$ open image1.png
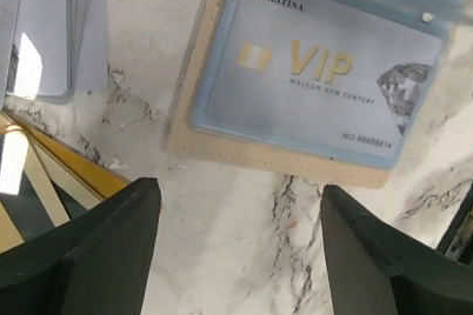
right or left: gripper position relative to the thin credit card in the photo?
left
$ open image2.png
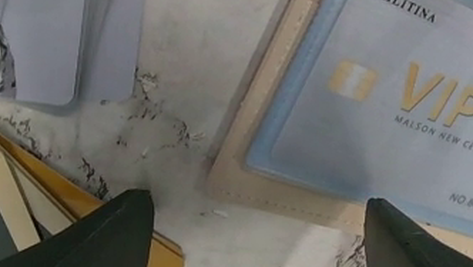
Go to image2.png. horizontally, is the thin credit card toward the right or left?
right
